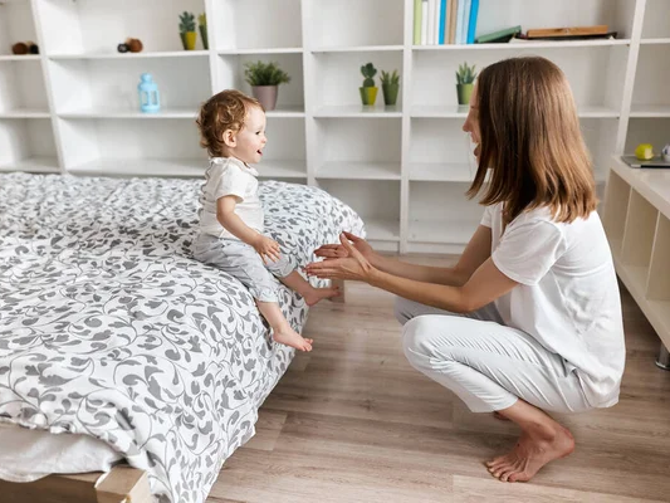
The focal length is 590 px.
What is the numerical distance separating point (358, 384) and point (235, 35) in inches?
84.5

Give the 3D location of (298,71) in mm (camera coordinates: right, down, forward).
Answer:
(-202, -1000, 3284)

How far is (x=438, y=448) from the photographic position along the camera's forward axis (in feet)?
5.39

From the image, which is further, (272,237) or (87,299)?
(272,237)

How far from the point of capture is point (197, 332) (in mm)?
1292

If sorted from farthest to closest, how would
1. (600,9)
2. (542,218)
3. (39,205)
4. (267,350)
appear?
(600,9)
(39,205)
(267,350)
(542,218)

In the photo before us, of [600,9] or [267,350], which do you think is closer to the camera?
[267,350]

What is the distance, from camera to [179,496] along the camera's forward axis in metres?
1.07

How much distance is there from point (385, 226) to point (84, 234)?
69.5 inches

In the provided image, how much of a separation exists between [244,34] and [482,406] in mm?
2513

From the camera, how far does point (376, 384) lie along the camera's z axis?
1.96 metres

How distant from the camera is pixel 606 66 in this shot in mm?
2958

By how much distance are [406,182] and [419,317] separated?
62.5 inches

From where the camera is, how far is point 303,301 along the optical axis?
1.88 m

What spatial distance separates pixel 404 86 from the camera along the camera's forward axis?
9.39 feet

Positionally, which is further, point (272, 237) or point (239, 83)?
point (239, 83)

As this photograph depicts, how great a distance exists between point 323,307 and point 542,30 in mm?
1641

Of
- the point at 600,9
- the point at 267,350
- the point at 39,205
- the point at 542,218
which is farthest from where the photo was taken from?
the point at 600,9

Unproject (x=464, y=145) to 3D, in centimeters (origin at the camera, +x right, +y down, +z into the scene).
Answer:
(71, -58, 323)

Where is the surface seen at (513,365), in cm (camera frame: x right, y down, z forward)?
(44, 28, 145)

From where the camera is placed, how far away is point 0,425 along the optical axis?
1.01 metres

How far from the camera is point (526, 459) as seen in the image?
1.52 meters

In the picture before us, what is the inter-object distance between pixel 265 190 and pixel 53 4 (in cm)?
190
